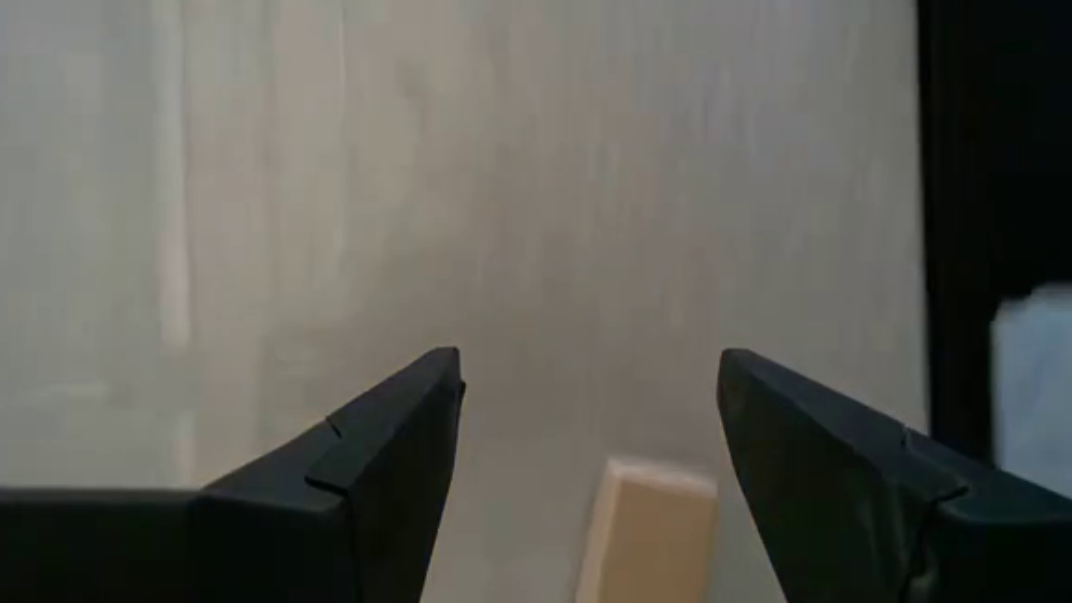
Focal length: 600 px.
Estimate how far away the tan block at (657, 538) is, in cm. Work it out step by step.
Physical size ≈ 3.2 cm
Edge pixels: (590, 527), (711, 547)
Size in pixels = √((711 − 590)² + (547 − 527)²) = 123 px
Distance from the camera = focal length × physical size / size in pixels = 600 × 3.2 / 123 = 15.6 cm
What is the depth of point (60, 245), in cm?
14.6
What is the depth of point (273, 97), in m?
0.154
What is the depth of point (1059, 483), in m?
0.187
